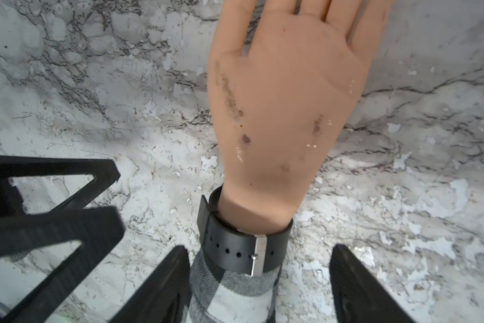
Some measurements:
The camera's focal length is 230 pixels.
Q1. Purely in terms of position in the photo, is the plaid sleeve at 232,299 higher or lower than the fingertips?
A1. Lower.

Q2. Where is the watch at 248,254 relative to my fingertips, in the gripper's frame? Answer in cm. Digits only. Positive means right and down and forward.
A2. -0.3, 2.5, 2.1

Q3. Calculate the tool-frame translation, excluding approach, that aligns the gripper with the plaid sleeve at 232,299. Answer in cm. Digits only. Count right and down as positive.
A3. -1.2, 5.0

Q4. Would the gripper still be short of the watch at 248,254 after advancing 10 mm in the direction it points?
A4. Yes.

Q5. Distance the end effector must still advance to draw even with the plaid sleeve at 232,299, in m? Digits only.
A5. 0.013

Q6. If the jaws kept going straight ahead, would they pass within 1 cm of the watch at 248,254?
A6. No.

